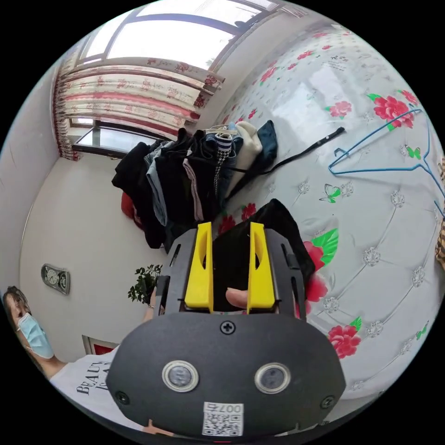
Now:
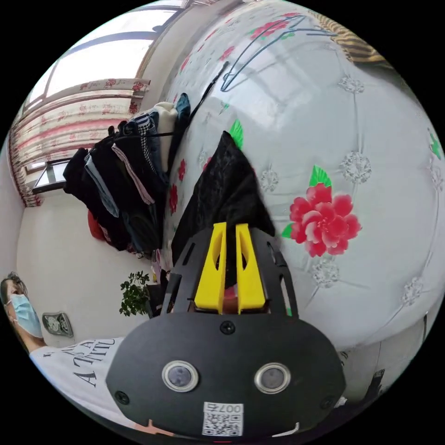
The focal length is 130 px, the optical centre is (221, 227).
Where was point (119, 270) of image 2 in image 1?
[137, 252]
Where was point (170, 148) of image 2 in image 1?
[240, 180]
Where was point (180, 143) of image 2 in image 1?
[253, 180]
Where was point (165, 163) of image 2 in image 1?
[229, 191]
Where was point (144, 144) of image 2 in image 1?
[217, 170]
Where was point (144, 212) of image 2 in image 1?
[189, 225]
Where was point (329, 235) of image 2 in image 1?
[340, 351]
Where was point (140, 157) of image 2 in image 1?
[209, 181]
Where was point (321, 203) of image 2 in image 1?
[347, 336]
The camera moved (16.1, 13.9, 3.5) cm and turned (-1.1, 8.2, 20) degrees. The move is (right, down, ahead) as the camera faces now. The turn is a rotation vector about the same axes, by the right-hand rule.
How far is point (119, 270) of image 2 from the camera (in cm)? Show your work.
Same point in image 1: (137, 252)
Lens distortion: too large to triangulate
Depth by eye ~ 126.8 cm
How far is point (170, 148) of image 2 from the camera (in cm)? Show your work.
Same point in image 1: (240, 180)
Lens distortion: too large to triangulate
Depth by eye ~ 49.8 cm
